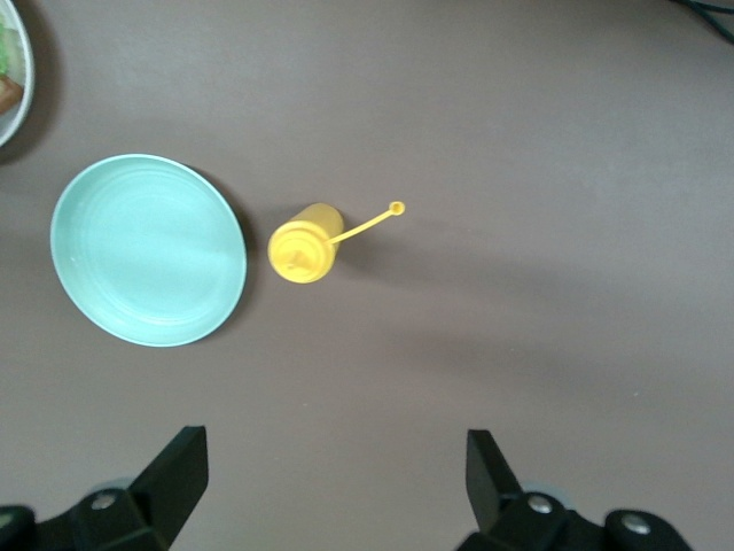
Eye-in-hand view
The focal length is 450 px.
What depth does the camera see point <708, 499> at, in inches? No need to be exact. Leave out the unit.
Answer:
21
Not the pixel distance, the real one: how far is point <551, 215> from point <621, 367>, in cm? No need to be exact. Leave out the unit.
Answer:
20
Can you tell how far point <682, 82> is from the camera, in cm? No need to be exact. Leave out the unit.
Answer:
42
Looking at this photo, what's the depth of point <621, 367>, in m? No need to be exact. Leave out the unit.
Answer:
0.50
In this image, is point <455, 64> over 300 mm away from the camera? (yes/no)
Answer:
yes
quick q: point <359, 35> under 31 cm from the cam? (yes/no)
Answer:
no
